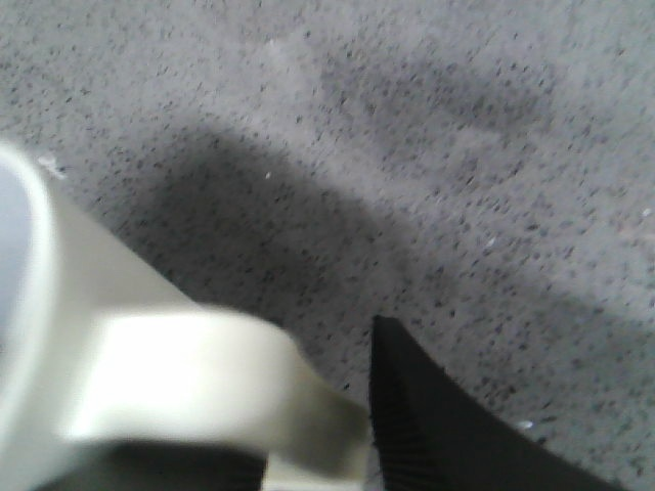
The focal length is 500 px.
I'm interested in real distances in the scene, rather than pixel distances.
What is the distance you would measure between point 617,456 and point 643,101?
125 millimetres

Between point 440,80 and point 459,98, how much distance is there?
0.012 meters

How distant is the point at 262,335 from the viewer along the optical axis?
0.335ft

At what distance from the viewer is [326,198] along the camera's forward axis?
7.63 inches

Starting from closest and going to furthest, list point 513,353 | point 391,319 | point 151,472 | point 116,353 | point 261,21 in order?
point 151,472 < point 116,353 < point 391,319 < point 513,353 < point 261,21

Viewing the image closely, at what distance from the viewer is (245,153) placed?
0.208 metres

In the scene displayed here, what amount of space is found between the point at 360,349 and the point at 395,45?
0.130 meters

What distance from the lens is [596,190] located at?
0.176m

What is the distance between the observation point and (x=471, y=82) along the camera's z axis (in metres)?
0.204

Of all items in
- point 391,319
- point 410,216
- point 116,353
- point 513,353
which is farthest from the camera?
point 410,216

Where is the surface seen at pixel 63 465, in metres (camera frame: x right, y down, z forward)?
(-0.045, 0.040, 0.087)

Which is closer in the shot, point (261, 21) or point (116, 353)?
point (116, 353)

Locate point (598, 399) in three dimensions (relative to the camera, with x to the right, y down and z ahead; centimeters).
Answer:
(8.1, 4.9, 15.0)

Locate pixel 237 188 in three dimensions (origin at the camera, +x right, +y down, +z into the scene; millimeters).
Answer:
(-35, -18, 202)

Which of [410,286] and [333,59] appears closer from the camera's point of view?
[410,286]

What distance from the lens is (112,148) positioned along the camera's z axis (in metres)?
0.219

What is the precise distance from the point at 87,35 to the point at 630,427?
0.888 ft

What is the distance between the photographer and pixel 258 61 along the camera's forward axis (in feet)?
0.737

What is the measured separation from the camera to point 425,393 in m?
0.081

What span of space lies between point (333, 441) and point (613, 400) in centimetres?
9.9

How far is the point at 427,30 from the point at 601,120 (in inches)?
3.14

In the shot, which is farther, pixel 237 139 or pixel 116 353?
pixel 237 139

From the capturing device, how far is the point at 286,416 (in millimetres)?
87
